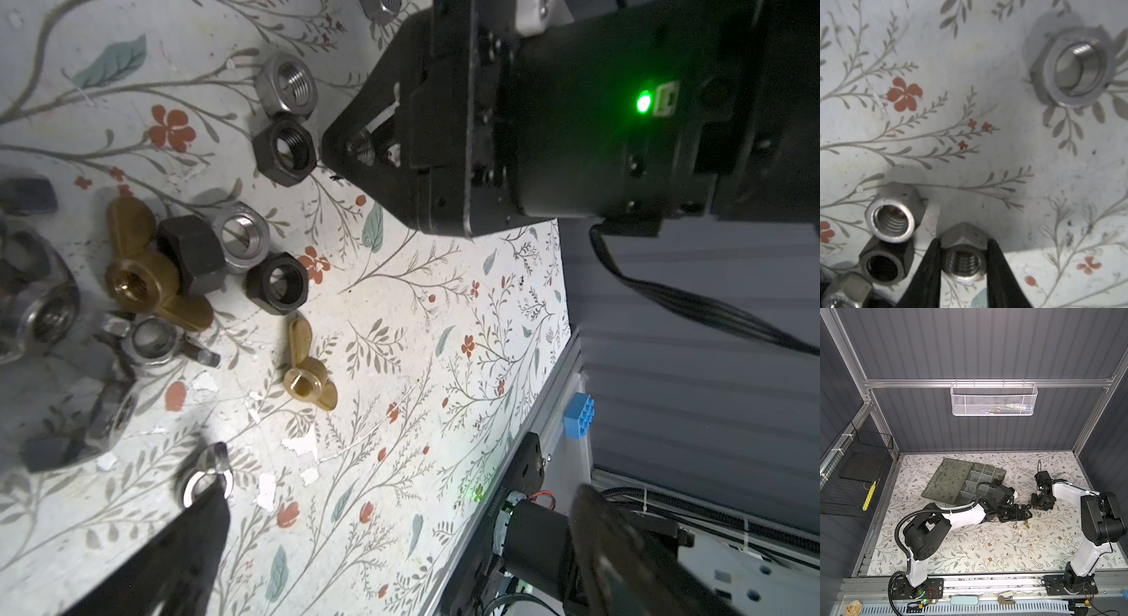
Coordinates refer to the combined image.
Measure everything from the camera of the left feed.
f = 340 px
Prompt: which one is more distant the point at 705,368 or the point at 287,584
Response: The point at 705,368 is further.

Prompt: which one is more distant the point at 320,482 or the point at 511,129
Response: The point at 320,482 is further.

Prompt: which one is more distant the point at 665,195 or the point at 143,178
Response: The point at 143,178 is further.

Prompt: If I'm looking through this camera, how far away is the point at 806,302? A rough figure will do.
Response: It's about 38 centimetres away.

